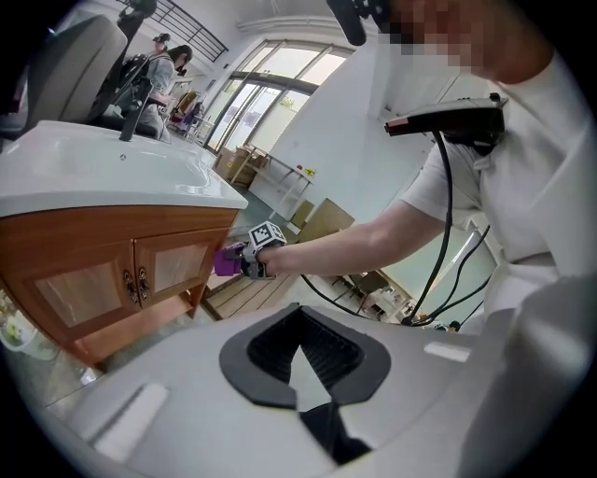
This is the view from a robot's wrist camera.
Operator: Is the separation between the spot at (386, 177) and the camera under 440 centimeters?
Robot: yes
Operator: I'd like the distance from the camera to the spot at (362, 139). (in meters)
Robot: About 2.08 meters from the camera.
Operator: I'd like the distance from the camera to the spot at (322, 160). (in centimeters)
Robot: The camera is 234 centimeters from the spot at (322, 160).
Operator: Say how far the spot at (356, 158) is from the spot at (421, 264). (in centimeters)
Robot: That's roughly 229 centimeters.
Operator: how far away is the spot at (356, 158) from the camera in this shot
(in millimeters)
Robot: I'd estimate 2168 millimeters.
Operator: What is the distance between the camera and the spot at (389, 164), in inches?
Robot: 80 inches or so.
